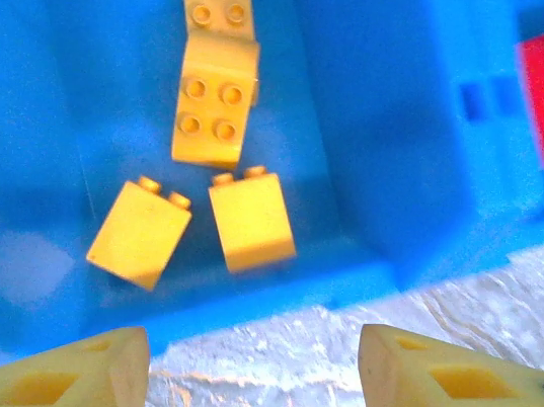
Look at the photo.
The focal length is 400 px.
Prompt: If you push the yellow-orange plastic brick at <142, 231> toward the centre of the photo, on which side of it are you, left or right?
Options: right | left
Response: left

Prompt: Which side of centre, left or right, is the only one the yellow-orange plastic brick at <142, 231> is absent from?
Options: left | right
Response: right

